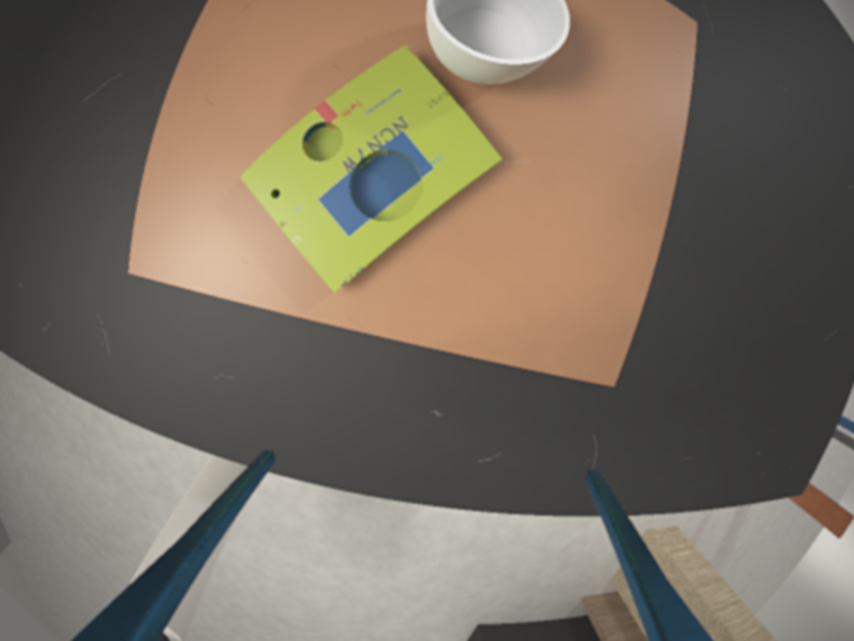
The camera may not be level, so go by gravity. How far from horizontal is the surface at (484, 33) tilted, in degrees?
0 degrees
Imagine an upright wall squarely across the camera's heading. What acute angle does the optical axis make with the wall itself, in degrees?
14 degrees
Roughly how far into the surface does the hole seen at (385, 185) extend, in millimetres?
10 millimeters
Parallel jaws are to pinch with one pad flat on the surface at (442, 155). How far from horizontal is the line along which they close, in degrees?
90 degrees
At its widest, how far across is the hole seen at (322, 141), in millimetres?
19 millimeters
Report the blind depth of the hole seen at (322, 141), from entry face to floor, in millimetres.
9 millimeters
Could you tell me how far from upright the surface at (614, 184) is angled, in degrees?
90 degrees
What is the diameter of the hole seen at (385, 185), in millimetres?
33 millimeters
